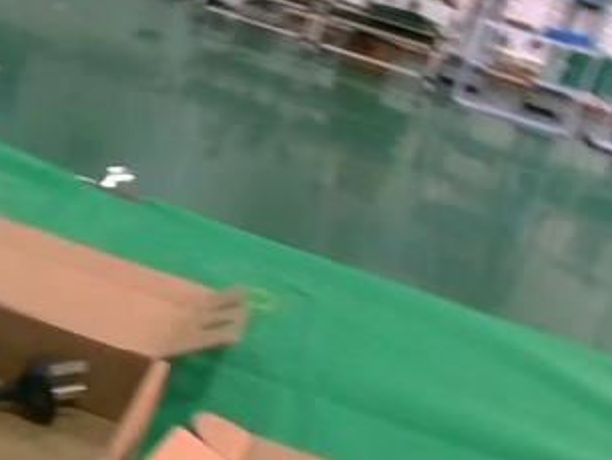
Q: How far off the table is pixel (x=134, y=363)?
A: about 4.4 cm
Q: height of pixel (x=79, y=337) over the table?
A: about 4.7 cm
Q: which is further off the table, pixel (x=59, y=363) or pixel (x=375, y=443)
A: pixel (x=59, y=363)
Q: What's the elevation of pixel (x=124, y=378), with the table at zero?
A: about 3.2 cm
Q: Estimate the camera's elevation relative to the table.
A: about 29.8 cm
